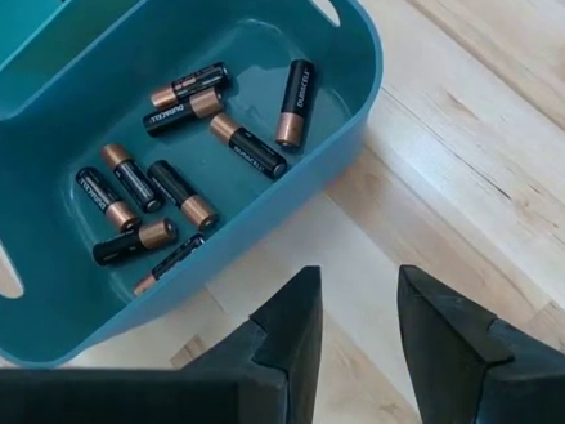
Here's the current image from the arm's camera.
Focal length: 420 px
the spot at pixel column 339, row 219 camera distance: 23.1 centimeters
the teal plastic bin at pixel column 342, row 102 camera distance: 23.6 centimeters
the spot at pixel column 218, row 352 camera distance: 6.5 centimeters
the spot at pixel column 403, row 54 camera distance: 23.6 centimeters
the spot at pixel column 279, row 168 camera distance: 23.3 centimeters
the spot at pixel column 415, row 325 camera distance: 8.6 centimeters
